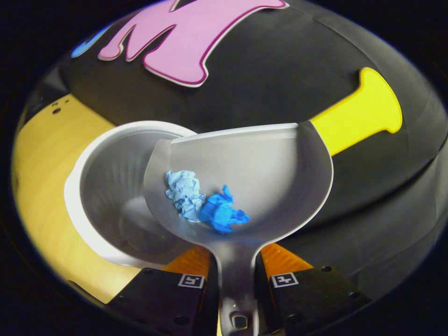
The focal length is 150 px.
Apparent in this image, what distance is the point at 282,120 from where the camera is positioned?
28.9 cm

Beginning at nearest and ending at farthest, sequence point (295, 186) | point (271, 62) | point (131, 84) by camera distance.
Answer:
point (295, 186), point (271, 62), point (131, 84)

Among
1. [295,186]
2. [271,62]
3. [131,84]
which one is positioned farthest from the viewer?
[131,84]

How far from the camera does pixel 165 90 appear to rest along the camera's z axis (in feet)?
0.911

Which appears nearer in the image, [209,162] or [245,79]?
[209,162]

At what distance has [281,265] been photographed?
77 mm

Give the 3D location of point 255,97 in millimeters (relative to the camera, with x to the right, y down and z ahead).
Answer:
(60, -161, 262)

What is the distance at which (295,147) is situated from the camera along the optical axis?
16.2cm

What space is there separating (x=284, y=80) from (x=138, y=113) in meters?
0.371

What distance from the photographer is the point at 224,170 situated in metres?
0.171

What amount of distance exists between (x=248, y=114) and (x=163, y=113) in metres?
0.211

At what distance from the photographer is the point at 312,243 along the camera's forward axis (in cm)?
34.2

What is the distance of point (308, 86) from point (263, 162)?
21.4cm

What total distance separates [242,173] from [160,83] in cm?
29.6

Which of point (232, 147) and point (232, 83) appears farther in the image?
point (232, 83)

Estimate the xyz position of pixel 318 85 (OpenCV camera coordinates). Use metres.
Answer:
(0.179, -0.187, 0.205)

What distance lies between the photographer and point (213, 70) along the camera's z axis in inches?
9.09

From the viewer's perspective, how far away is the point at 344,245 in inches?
11.46

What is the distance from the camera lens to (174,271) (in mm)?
74

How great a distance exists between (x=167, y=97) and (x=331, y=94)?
0.359 m

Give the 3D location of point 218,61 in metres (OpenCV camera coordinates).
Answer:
(-0.014, -0.227, 0.214)

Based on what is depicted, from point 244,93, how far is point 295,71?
11.6cm

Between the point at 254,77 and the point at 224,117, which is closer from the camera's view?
the point at 254,77
